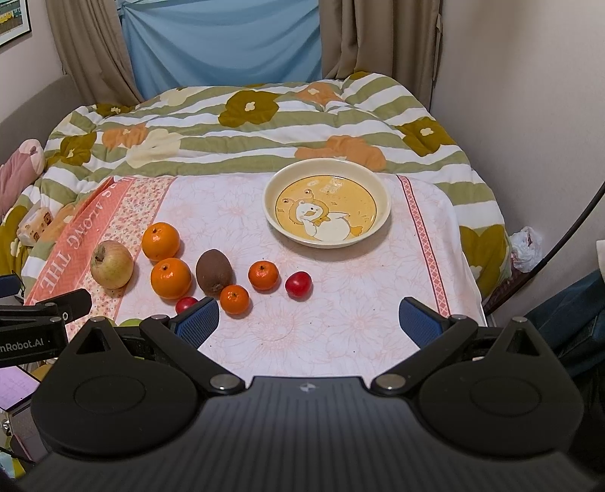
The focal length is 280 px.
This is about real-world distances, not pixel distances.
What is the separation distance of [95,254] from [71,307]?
10.26 inches

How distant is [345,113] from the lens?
3.190 ft

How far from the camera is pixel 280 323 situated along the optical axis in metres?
0.33

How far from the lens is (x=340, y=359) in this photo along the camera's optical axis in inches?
11.74

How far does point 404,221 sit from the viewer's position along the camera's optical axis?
1.431 ft

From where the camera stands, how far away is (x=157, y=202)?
484 mm

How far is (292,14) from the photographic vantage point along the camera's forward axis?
1200mm

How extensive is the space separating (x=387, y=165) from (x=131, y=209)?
704mm

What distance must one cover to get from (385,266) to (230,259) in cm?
22.2

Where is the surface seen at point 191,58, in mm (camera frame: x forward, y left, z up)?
(1320, 667, 1017)

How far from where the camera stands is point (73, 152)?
883mm

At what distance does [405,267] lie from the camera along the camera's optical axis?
0.38m

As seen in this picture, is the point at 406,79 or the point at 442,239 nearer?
the point at 442,239

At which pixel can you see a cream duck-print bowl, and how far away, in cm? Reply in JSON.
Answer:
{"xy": [382, 189], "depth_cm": 44.5}

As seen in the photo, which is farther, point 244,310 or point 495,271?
point 495,271

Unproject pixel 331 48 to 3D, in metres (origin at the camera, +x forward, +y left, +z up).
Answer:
(1.199, -0.128, 0.923)

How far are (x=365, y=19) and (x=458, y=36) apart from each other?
45.6 centimetres

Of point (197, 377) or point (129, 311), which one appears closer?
point (197, 377)
